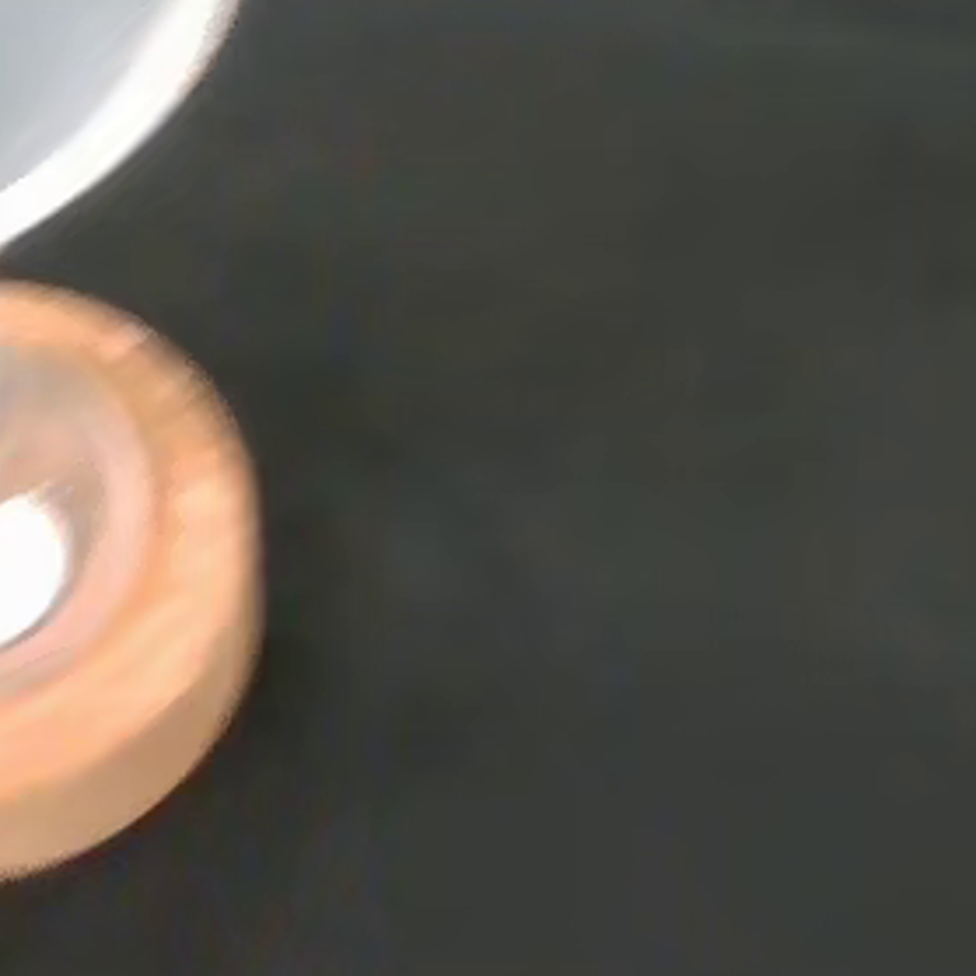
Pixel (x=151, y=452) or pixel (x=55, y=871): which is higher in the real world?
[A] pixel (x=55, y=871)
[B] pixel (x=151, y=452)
B

